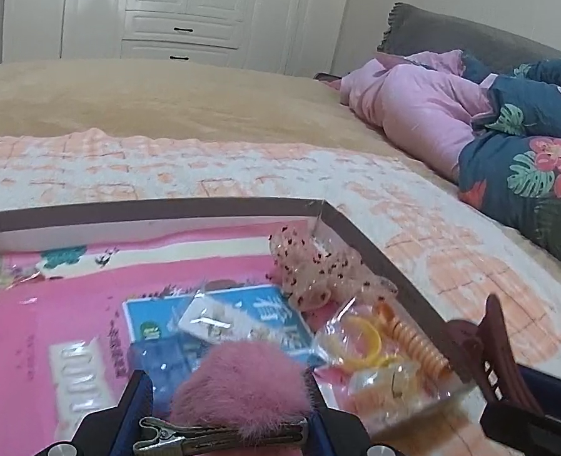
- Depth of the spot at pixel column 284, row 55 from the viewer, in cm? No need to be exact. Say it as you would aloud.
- two hundred sixty-eight centimetres
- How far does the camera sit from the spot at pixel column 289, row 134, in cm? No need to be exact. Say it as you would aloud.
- seventy-four centimetres
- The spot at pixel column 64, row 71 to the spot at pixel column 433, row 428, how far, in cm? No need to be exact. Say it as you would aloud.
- one hundred twenty-eight centimetres
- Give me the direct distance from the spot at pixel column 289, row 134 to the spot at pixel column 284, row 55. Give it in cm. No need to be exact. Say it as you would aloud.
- two hundred twenty-three centimetres
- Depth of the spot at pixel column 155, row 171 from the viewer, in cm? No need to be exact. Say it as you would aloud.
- forty-two centimetres
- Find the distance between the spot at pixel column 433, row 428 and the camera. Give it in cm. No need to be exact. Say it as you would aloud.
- twenty-two centimetres
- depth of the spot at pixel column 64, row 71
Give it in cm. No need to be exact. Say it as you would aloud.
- one hundred one centimetres
